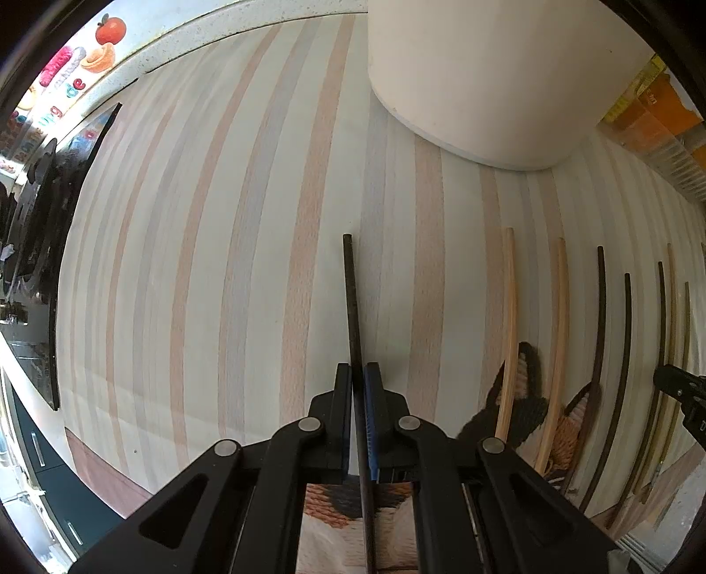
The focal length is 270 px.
the point at (305, 325) range from camera:
5.6 inches
range to the point at (152, 355):
5.6 inches
the point at (324, 313) depth estimate:
5.6 inches
spatial distance the black chopstick @ (351, 300) to the striped placemat @ (247, 274):
2.5 inches
3D dist the point at (305, 325) to the point at (446, 401):
3.5 inches
measured depth of the striped placemat @ (247, 274):
5.8 inches
camera depth of the black chopstick @ (351, 300):
5.6 inches
